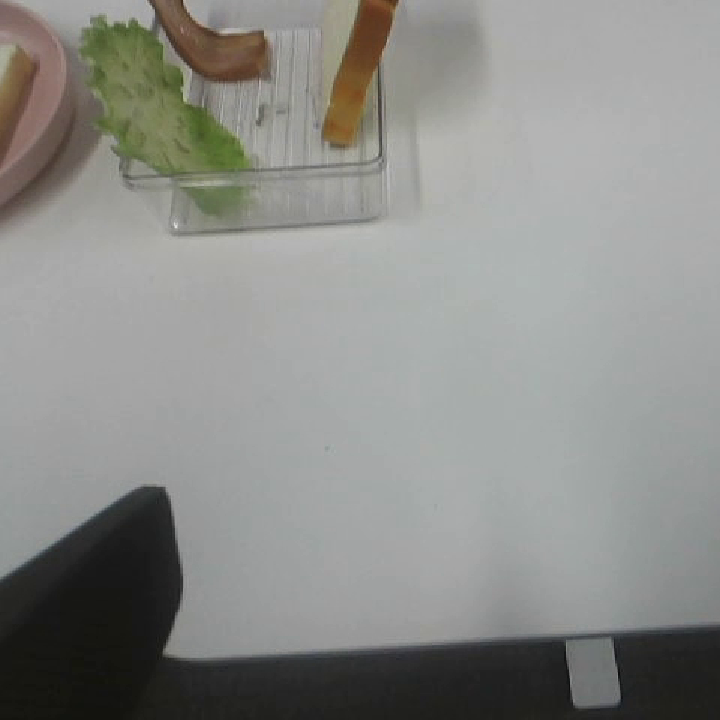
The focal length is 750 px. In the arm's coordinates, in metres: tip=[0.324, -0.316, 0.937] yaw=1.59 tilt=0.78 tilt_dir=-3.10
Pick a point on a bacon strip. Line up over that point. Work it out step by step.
Bacon strip: pixel (212, 45)
Where the gripper would land: (440, 610)
Offset right in the picture ≈ -0.142 m
Offset up in the picture ≈ 0.330 m
Picture right, in the arm's axes = (cos(yaw), sin(yaw)) = (cos(1.59), sin(1.59)) = (-0.019, 1.000)
Picture up, in the arm's axes = (-sin(yaw), cos(yaw)) = (-1.000, -0.019)
Move = offset right × picture right + offset up × picture up = -0.142 × (-0.019, 1.000) + 0.330 × (-1.000, -0.019) = (-0.327, -0.148) m
Target = tip + move = (0.324, -0.316) + (-0.327, -0.148) = (-0.003, -0.464) m
Length of the move = √((-0.327)² + (-0.148)²) = 0.359 m
Lined up before moving (within 0.02 m)? 0.359 ≥ 0.02, so no
